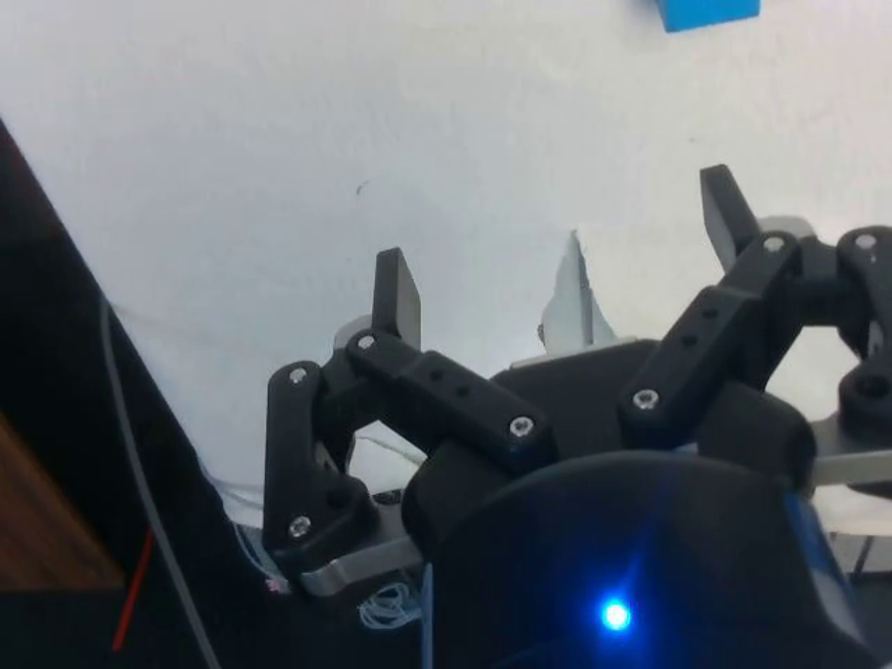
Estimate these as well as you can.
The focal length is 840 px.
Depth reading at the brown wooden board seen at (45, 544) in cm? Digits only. 103.1
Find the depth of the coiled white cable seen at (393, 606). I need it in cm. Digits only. 98.7
